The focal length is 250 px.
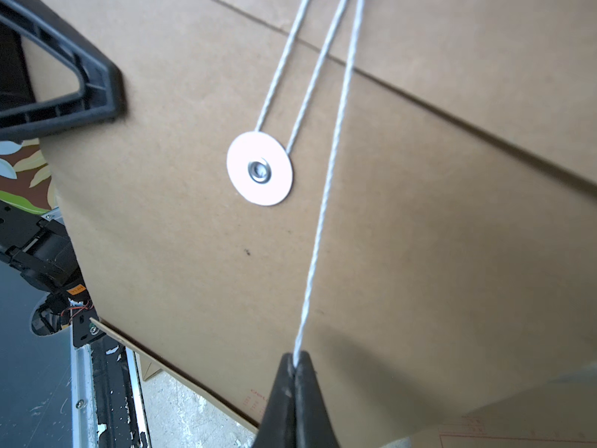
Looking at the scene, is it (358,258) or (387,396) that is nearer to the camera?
(358,258)

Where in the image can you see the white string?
(325,195)

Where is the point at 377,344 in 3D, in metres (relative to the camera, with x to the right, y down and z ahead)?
(0.032, 0.046, 0.103)

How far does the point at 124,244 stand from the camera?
0.146 metres

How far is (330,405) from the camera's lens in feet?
0.464

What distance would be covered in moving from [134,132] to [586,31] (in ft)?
0.424

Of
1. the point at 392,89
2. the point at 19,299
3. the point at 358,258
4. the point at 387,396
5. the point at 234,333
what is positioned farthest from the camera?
the point at 19,299

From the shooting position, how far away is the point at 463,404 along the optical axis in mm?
101

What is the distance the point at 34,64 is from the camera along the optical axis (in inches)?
4.06

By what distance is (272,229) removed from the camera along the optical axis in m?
0.097

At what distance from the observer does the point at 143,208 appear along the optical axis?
0.122 metres

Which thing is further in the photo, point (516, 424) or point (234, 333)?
point (516, 424)

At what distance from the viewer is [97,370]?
0.381 meters

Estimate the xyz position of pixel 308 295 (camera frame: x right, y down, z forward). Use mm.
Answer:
(4, 27, 102)

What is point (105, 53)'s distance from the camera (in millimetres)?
88

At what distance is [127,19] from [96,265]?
156 millimetres

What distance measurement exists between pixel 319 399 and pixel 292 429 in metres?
0.011

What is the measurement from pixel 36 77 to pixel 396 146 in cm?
15.1
